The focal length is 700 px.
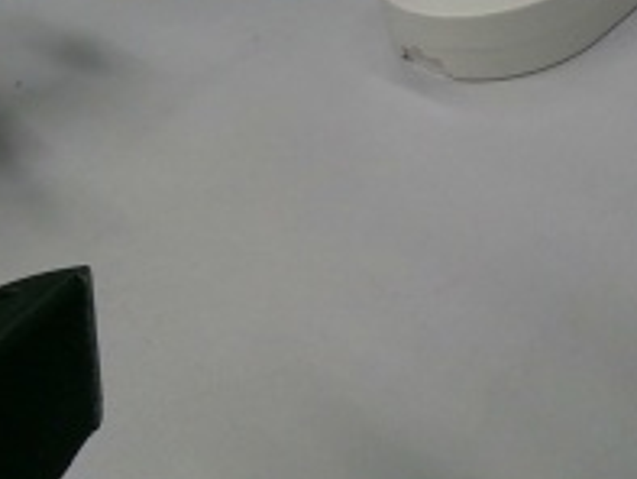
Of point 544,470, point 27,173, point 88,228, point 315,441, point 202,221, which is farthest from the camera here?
point 27,173

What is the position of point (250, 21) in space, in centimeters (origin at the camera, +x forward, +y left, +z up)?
(36.3, 3.4, 11.2)

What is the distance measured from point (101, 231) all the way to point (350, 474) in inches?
6.09

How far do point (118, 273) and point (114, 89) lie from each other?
0.132m

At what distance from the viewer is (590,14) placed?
0.253 meters

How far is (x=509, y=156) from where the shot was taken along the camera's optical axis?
24.0cm

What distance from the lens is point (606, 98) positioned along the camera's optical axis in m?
0.243

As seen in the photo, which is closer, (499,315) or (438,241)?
(499,315)

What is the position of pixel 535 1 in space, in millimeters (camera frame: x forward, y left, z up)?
(242, -76, 84)

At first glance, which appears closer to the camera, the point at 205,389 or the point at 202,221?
the point at 205,389

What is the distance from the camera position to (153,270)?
264 millimetres

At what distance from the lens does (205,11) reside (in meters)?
0.386

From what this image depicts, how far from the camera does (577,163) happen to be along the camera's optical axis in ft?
0.749

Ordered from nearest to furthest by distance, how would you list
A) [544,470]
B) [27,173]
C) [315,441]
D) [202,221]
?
1. [544,470]
2. [315,441]
3. [202,221]
4. [27,173]

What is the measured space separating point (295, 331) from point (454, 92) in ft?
0.384

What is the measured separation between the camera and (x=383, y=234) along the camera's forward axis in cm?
23.7

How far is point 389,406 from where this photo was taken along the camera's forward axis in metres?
0.195

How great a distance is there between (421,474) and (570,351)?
52mm

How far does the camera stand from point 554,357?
0.187 m

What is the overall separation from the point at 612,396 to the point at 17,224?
25.0 centimetres

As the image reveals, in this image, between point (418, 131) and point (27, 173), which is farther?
point (27, 173)

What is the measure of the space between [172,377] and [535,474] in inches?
4.57

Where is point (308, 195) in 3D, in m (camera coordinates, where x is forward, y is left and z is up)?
(0.262, 0.003, 0.016)
